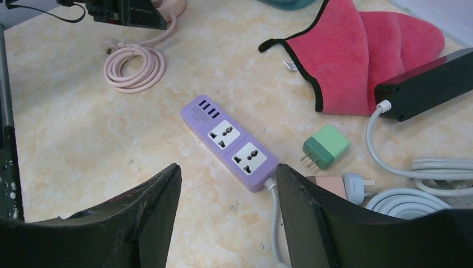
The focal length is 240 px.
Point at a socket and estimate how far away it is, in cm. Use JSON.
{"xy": [225, 138], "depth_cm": 32.4}
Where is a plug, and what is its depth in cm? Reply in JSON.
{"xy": [326, 146], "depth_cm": 30.4}
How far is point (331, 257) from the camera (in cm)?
6.9
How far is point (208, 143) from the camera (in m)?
0.324
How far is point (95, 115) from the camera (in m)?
0.412
